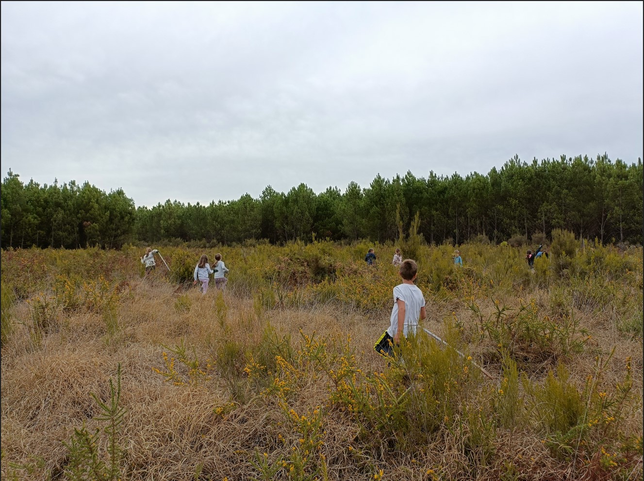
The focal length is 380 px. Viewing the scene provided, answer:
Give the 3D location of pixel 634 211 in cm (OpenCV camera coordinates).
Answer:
(2147, -197, 2605)

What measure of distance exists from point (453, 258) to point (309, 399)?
10.00 m

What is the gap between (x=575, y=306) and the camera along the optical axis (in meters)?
6.49

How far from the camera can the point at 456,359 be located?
3180mm

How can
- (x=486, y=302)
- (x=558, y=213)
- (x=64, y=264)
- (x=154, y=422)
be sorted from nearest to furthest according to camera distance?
1. (x=154, y=422)
2. (x=486, y=302)
3. (x=64, y=264)
4. (x=558, y=213)

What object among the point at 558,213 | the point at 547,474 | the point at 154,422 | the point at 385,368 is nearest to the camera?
the point at 547,474

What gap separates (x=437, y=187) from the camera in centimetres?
3675

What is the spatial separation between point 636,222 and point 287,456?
31.3m

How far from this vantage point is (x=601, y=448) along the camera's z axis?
2.35 m

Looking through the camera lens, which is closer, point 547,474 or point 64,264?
point 547,474

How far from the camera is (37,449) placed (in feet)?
9.86

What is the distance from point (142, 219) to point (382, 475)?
55157 mm

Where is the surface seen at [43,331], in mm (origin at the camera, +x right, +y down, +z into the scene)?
(-3961, 1290, 5383)

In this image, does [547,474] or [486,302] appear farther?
[486,302]

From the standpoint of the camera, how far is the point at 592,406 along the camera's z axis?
2.87 metres

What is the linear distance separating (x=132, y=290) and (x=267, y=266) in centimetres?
400

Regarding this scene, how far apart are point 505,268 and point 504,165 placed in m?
29.1

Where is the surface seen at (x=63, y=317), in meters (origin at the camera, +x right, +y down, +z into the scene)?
(-3.94, 1.18, 5.78)

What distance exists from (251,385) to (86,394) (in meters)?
1.65

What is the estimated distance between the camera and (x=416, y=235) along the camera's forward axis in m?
9.98

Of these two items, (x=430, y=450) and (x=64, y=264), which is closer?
(x=430, y=450)

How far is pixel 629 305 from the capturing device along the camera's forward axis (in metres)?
5.93

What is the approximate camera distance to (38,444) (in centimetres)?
310
